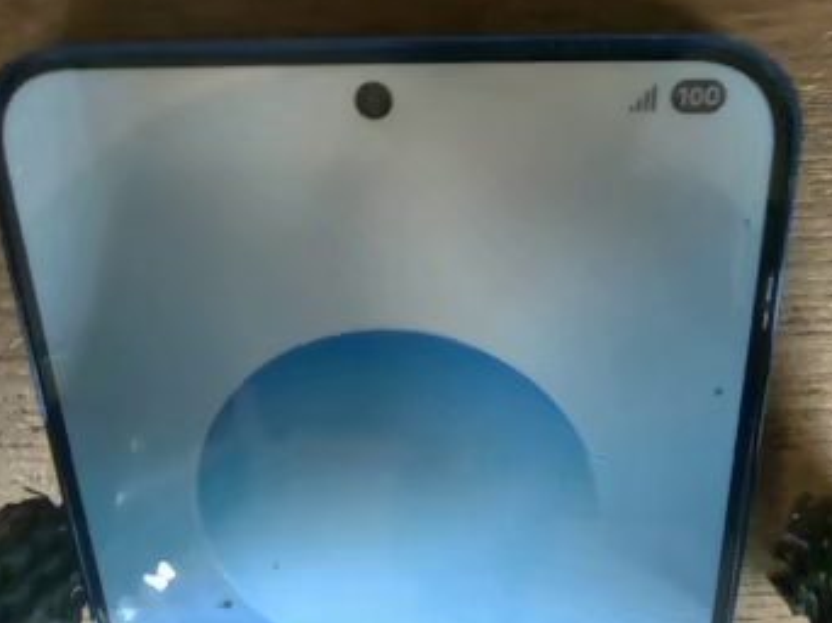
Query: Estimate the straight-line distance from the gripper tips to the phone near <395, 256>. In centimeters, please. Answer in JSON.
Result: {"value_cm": 3.9}
